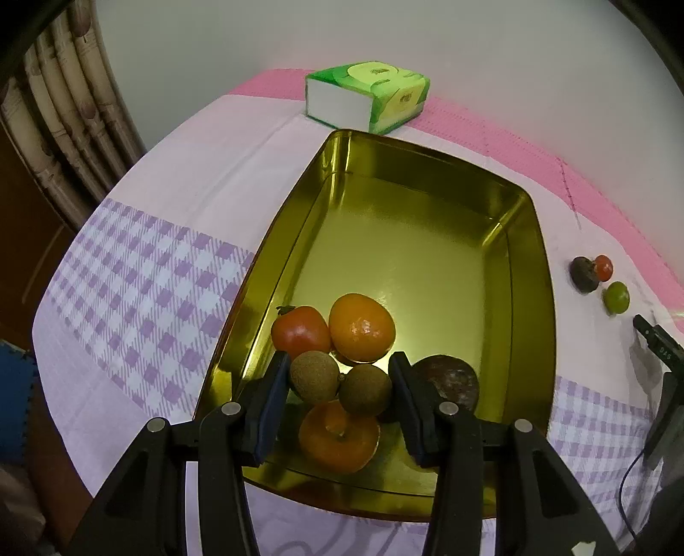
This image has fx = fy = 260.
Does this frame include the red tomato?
yep
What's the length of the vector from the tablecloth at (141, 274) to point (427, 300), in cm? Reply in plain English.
About 22.8 cm, straight-line.
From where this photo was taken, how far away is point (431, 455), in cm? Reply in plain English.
It's about 6.2 cm away.
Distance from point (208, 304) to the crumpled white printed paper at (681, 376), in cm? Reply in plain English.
No crumpled white printed paper in view, so I can't say.
